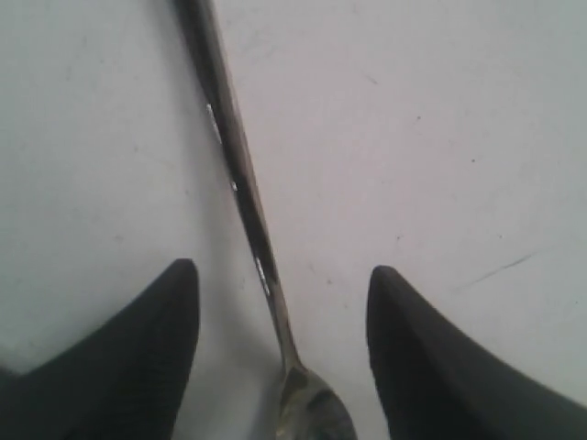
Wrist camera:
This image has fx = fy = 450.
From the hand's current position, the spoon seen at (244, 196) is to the left.
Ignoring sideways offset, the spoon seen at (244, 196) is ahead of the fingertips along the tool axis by 2.7 centimeters.
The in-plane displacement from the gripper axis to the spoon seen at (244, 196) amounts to 1.4 centimeters to the left and 2.5 centimeters up.
